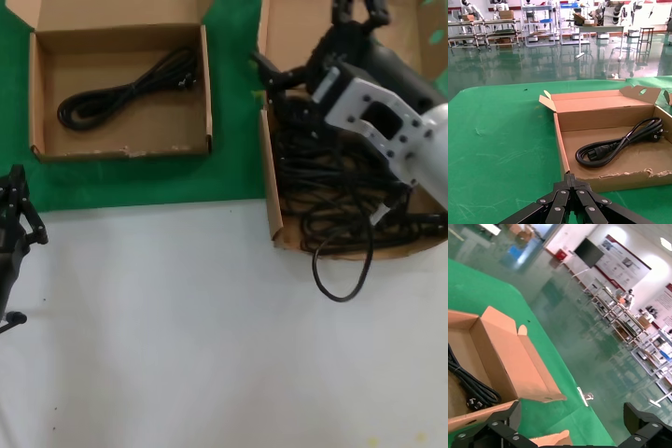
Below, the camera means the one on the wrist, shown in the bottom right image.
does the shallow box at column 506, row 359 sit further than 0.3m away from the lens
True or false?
True
